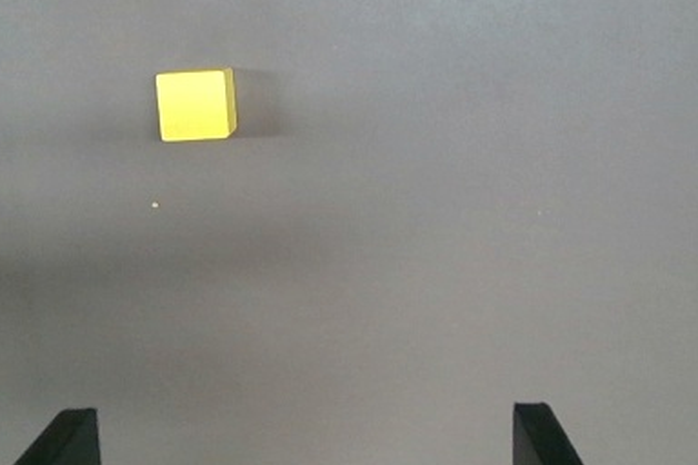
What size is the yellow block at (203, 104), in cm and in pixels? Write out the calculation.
True span ≈ 5.4 cm
Opposite edges: (158, 108), (234, 102)
Span in pixels = √((234 − 158)² + (108 − 102)²) = 76 px
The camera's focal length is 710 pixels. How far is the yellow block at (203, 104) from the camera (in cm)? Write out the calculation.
Depth = focal length × true span ÷ span in pixels = 710 × 5.4 ÷ 76 = 50.4 cm
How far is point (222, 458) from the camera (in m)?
0.612
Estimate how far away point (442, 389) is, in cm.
59.8
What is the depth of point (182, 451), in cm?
61.2
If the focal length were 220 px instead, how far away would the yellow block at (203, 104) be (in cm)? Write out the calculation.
Depth = focal length × true span ÷ span in pixels = 220 × 5.4 ÷ 76 = 15.6 cm
